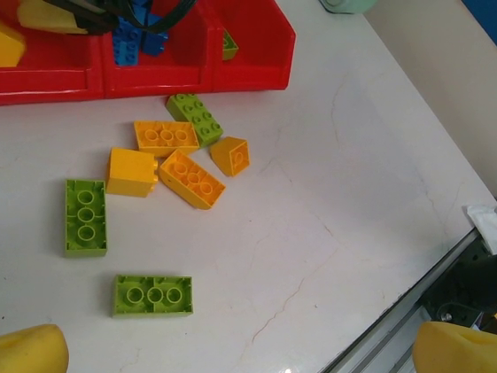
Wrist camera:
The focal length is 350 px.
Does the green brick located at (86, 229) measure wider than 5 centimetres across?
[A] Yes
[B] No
[B]
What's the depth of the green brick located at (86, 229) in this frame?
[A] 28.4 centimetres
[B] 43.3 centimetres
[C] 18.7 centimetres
[A]
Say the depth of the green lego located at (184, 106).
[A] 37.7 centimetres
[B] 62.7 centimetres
[A]
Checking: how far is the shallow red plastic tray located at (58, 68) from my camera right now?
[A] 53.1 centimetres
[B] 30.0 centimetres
[B]
